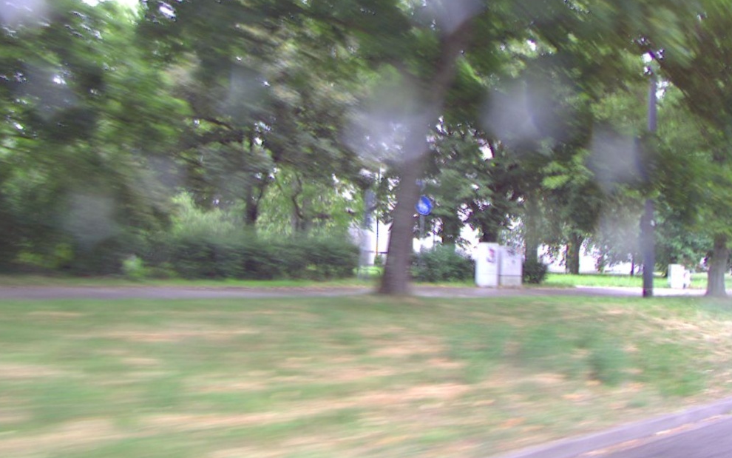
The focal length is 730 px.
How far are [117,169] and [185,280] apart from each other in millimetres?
4356

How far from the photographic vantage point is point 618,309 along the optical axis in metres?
15.2

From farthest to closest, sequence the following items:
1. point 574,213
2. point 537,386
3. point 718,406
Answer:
point 574,213
point 718,406
point 537,386

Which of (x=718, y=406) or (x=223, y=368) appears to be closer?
(x=223, y=368)

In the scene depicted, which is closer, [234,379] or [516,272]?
[234,379]

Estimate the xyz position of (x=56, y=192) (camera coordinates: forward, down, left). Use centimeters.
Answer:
(1843, -91, 801)

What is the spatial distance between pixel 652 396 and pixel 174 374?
538cm

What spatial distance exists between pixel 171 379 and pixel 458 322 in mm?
5602

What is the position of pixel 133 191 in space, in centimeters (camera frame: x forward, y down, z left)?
(1903, -96, 616)

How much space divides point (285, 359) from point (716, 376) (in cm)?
600

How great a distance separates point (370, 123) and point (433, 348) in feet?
52.0

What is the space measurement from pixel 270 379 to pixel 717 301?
647 inches

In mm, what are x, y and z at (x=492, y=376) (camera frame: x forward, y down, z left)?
(8181, 1563, -1375)

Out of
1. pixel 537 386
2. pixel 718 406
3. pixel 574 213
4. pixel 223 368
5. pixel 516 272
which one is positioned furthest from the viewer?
pixel 574 213

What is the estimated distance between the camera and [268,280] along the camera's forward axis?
19.4 meters

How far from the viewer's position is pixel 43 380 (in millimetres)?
5645

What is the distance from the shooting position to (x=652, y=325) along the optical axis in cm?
1363

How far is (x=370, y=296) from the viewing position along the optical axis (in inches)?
480

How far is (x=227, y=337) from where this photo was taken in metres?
8.12

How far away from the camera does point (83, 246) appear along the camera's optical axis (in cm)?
1744

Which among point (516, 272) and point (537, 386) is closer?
point (537, 386)

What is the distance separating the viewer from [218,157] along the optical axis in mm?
20787

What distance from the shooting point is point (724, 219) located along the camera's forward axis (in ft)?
62.0
